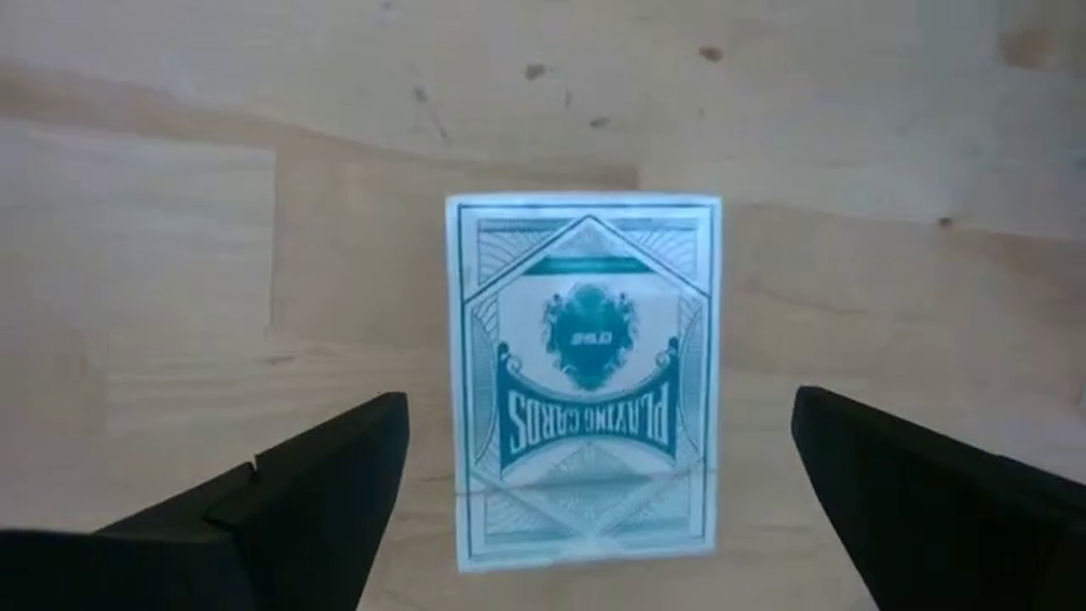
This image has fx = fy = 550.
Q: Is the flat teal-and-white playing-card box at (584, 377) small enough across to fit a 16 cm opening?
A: yes
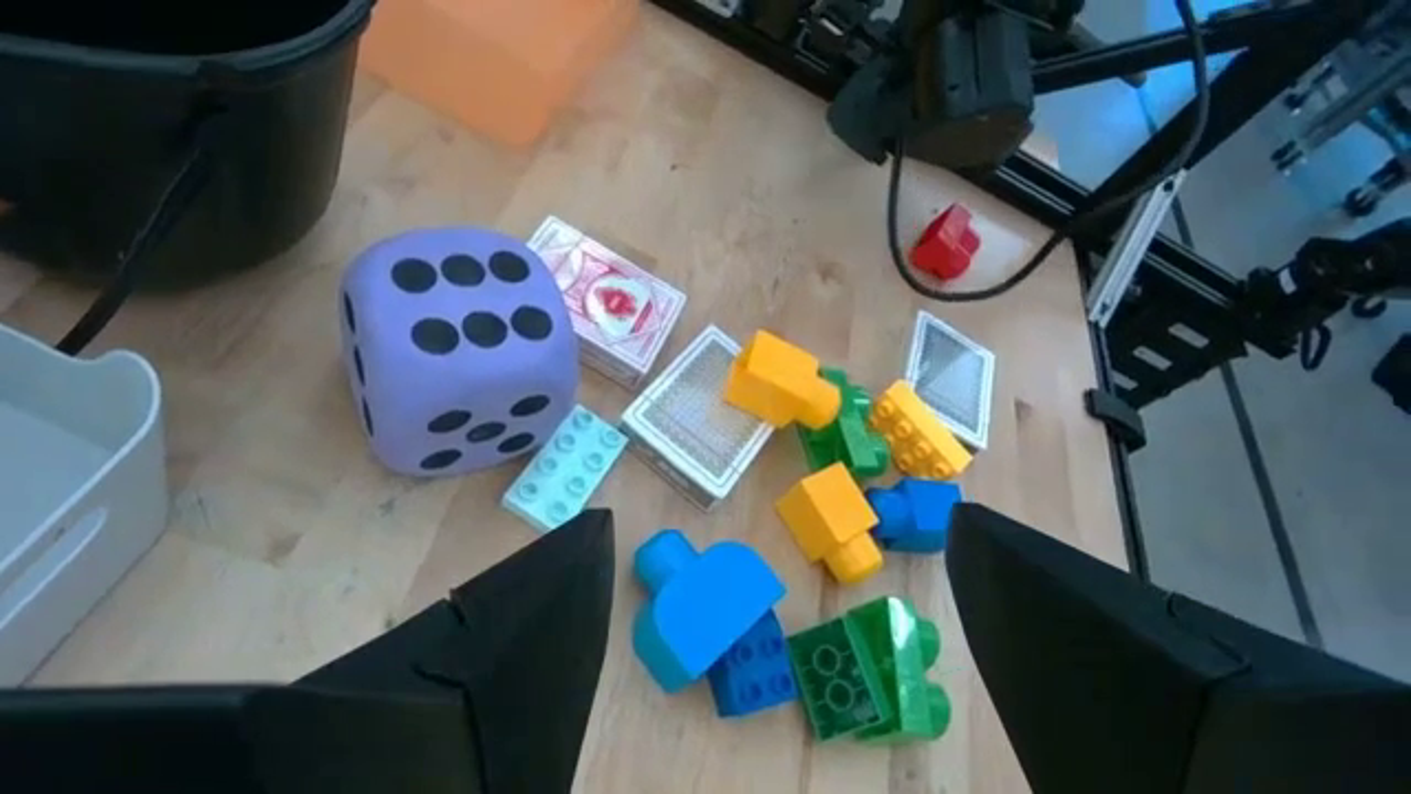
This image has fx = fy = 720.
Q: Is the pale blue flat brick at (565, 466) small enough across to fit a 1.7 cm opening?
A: no
